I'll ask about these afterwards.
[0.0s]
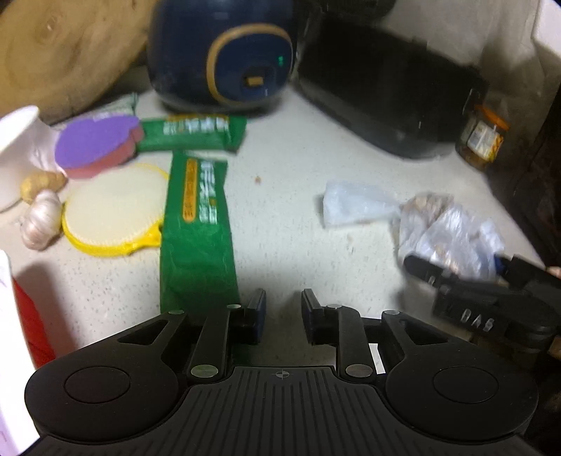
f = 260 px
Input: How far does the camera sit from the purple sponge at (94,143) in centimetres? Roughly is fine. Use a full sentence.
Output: The purple sponge at (94,143) lies at roughly 21 cm from the camera.
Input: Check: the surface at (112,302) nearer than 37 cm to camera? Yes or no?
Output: yes
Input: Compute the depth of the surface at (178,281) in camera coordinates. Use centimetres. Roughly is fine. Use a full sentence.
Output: The surface at (178,281) sits 15 cm from the camera.
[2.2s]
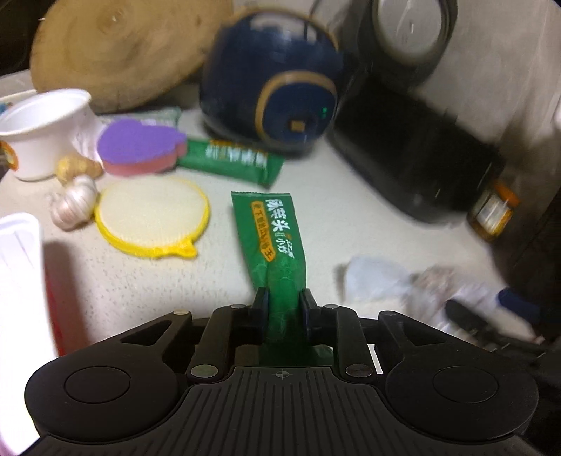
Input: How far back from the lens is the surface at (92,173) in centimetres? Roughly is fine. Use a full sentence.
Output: The estimated depth of the surface at (92,173) from the camera is 23 cm.
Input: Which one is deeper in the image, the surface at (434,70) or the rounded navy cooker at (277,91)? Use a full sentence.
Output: Of the rounded navy cooker at (277,91) and the surface at (434,70), the more distant from the viewpoint is the surface at (434,70).
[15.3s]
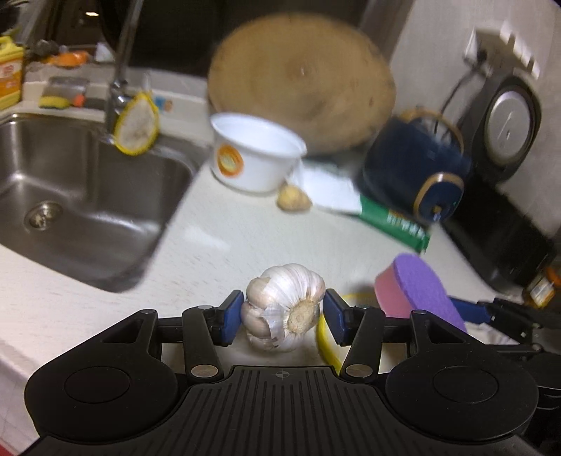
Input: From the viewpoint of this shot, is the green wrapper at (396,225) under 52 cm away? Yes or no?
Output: yes
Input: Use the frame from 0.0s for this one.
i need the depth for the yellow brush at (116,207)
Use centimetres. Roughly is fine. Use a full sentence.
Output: Seen from the camera, the yellow brush at (116,207) lies at a depth of 19 cm.
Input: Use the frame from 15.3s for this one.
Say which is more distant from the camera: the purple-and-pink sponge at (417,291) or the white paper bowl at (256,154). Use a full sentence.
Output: From the camera's viewpoint, the farther of the purple-and-pink sponge at (417,291) and the white paper bowl at (256,154) is the white paper bowl.
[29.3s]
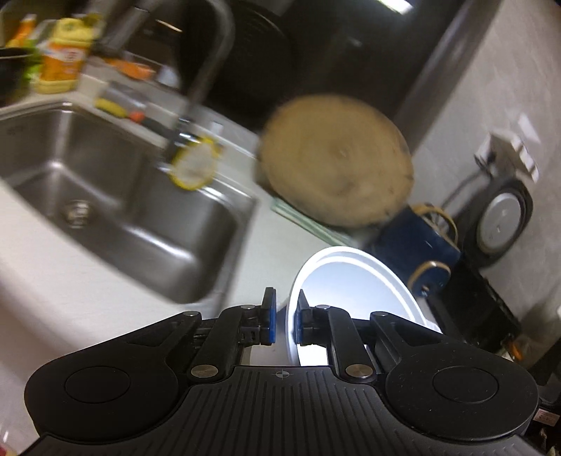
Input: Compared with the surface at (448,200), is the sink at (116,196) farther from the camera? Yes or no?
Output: no
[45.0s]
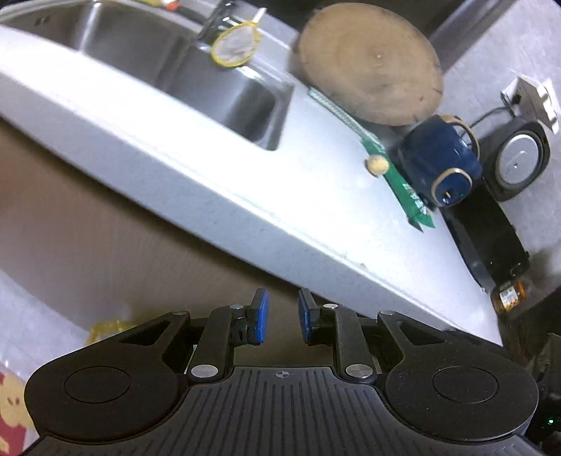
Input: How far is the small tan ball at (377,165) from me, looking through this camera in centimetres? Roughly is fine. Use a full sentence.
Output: Measured from the camera, the small tan ball at (377,165) is 42 cm away.
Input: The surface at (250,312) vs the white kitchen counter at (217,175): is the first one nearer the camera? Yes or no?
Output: yes
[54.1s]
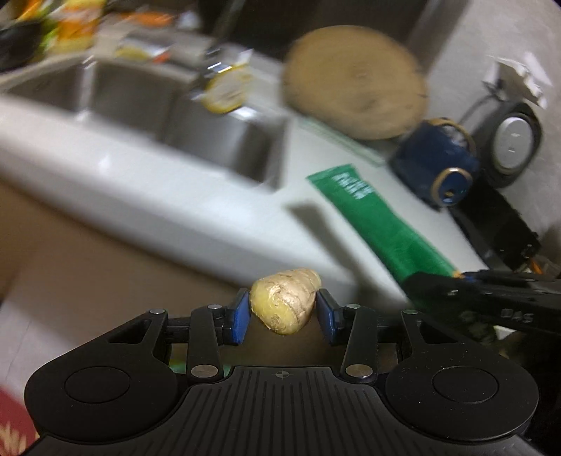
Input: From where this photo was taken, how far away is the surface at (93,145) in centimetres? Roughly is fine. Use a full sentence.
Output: In this image, the depth of the surface at (93,145) is roughly 23 cm.
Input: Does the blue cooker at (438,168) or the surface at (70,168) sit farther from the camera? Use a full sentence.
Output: For the blue cooker at (438,168) versus the surface at (70,168), the deeper object is the blue cooker at (438,168).
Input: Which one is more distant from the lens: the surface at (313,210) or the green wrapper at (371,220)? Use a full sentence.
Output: Of the surface at (313,210) and the green wrapper at (371,220), the camera is farther from the surface at (313,210).
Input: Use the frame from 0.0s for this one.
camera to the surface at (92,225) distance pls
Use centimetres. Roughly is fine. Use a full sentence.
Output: The surface at (92,225) is at a depth of 17 cm.
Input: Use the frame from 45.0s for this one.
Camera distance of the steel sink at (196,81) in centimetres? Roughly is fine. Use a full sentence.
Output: The depth at the steel sink at (196,81) is 50 cm.
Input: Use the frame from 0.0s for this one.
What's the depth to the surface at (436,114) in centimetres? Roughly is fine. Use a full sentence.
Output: From the lens, the surface at (436,114) is about 27 cm away.
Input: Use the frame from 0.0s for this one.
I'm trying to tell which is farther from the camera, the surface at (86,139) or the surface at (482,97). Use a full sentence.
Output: Between the surface at (86,139) and the surface at (482,97), the one lying at greater depth is the surface at (482,97).
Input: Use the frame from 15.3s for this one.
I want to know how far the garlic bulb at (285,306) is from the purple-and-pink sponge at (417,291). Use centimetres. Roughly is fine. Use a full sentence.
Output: Between the garlic bulb at (285,306) and the purple-and-pink sponge at (417,291), the distance is 12 cm.
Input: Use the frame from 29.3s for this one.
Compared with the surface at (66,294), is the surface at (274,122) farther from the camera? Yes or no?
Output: yes
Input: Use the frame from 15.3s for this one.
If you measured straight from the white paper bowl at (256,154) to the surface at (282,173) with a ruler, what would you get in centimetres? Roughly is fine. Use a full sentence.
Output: The segment joining the white paper bowl at (256,154) and the surface at (282,173) has a length of 6 cm.
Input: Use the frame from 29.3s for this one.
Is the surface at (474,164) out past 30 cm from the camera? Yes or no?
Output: yes
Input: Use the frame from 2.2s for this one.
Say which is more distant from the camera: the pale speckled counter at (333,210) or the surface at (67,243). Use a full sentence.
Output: Comparing the pale speckled counter at (333,210) with the surface at (67,243), the object at greater depth is the pale speckled counter at (333,210).
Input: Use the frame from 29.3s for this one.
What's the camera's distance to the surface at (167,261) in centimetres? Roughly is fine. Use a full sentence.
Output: The depth of the surface at (167,261) is 58 cm.
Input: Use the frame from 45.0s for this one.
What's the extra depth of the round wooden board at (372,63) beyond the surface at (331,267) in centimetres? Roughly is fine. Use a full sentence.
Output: Relative to the camera, the round wooden board at (372,63) is deeper than the surface at (331,267) by 30 cm.
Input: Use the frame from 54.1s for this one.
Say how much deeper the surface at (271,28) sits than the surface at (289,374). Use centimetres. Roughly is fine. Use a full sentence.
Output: Compared with the surface at (289,374), the surface at (271,28) is farther from the lens by 48 cm.
